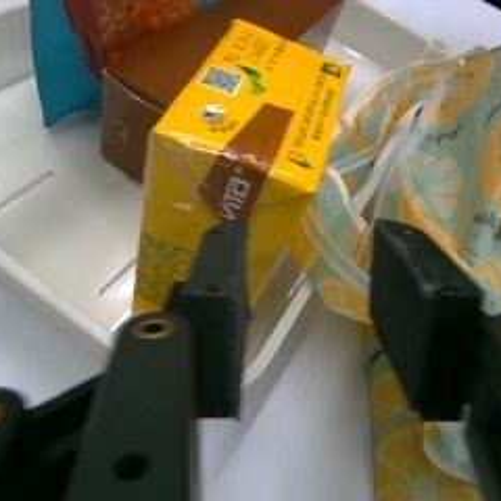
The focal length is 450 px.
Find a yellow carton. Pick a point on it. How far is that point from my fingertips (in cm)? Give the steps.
Where the fingertips would meet: pixel (306, 276), depth ≈ 11.2 cm
Yellow carton: pixel (241, 134), depth ≈ 10.9 cm
Ahead = object depth − fingertip depth = 10.9 − 11.2 = -0.3 cm
Right of the fingertips ≈ -1.6 cm
Down from the fingertips ≈ -3.4 cm
Straight-line distance = √(ahead² + right² + down²) = √((-0.3)² + (-1.6)² + (-3.4)²) = 3.8 cm
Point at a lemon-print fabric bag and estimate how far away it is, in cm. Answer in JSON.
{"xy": [485, 130], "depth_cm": 17.8}
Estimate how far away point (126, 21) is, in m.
0.210
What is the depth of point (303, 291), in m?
0.176
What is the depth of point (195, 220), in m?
0.120
